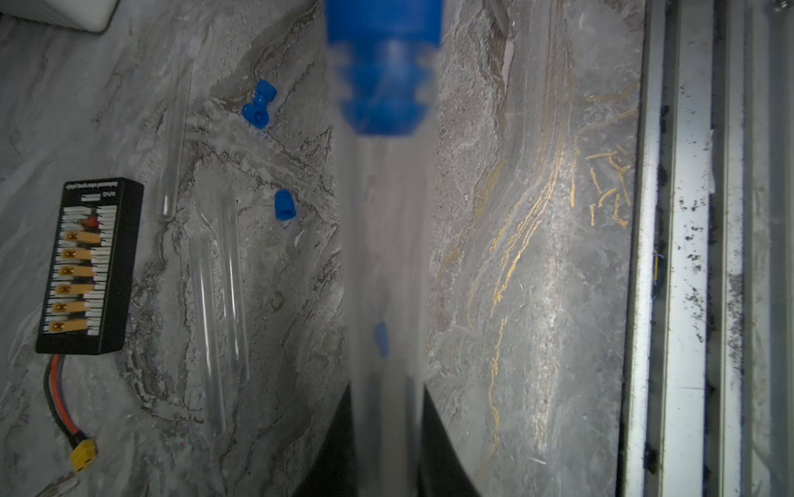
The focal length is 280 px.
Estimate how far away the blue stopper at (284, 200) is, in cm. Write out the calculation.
Actual size ≈ 2.4 cm
Edge pixels: (283, 190), (286, 220)
Size in the image = √((286 − 283)² + (220 − 190)²) = 30 px
Distance from the camera = focal length × actual size ÷ size in the image = 280 × 2.4 ÷ 30 = 22.4 cm
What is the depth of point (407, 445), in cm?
7.9
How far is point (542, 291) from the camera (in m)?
0.194
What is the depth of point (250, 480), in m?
0.208
